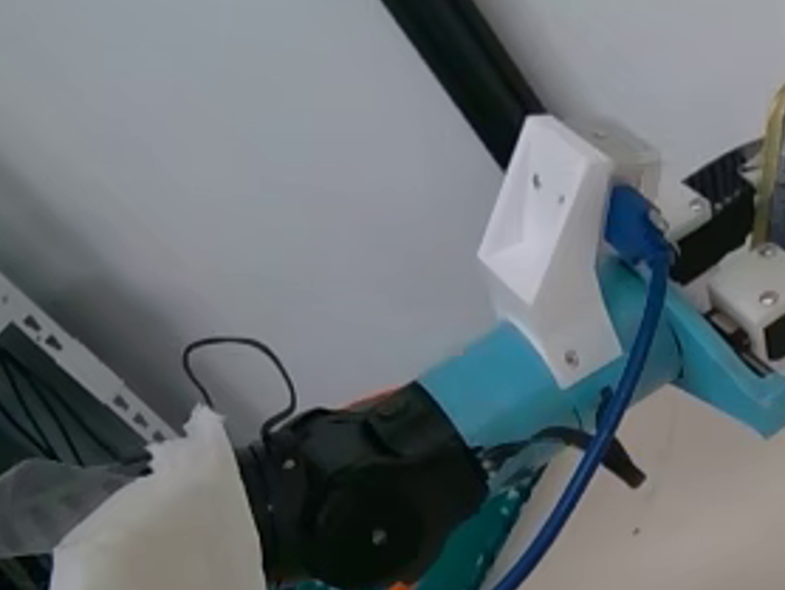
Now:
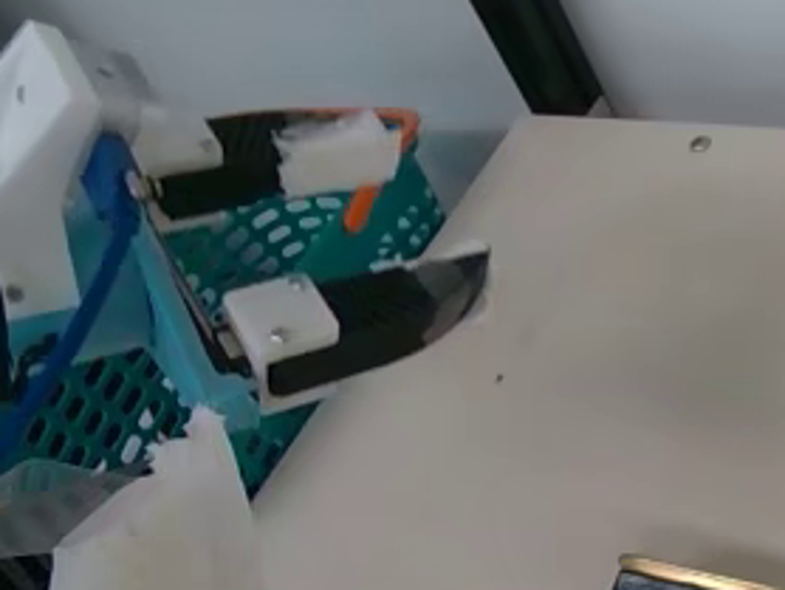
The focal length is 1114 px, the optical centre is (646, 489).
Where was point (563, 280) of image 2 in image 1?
[677, 446]
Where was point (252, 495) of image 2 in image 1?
out of view
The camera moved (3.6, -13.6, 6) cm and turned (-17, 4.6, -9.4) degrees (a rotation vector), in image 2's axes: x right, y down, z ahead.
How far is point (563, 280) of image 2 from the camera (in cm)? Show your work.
Match in image 1: (677, 446)
Lens distortion: small
Without the rotation = (677, 446) rotated by (17, -4.6, 9.4) degrees = (622, 101)
Parallax in y = 101 - 280 = -179 px
Pixels from centre = 101 - 489 = -388 px
Depth = (focal length × move down - pixels from centre × move ahead) / parallax = (1114 × (-13.6) - (-388) × 6) / (-179) = (-15150.4 - (-2328)) / (-179) = -12822.4 / (-179) = 71.6 cm
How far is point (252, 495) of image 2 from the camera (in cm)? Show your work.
Match in image 1: out of view, so can't triangulate
Depth ≈ 72.3 cm
